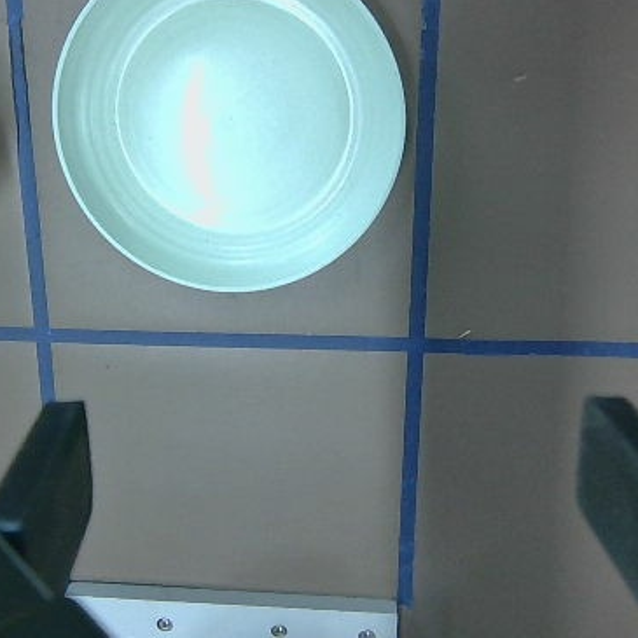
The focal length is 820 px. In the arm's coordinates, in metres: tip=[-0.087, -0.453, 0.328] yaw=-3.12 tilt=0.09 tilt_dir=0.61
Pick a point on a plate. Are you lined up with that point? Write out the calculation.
Plate: at (228, 112)
Going straight down, the gripper lands at: (347, 142)
Offset right in the image ≈ -0.069 m
Offset up in the image ≈ 0.017 m
Image right, in the arm's axes = (cos(yaw), sin(yaw)) = (cos(-3.12), sin(-3.12)) = (-1.000, -0.022)
Image up, in the arm's axes = (-sin(yaw), cos(yaw)) = (0.022, -1.000)
Move = offset right × image right + offset up × image up = -0.069 × (-1.000, -0.022) + 0.017 × (0.022, -1.000) = (0.069, -0.015) m
Target = tip + move = (-0.087, -0.453) + (0.069, -0.015) = (-0.018, -0.468) m
Length of the move = √(0.069² + (-0.015)²) = 0.071 m
Lined up (within 0.02 m)? 0.071 ≥ 0.02, so no
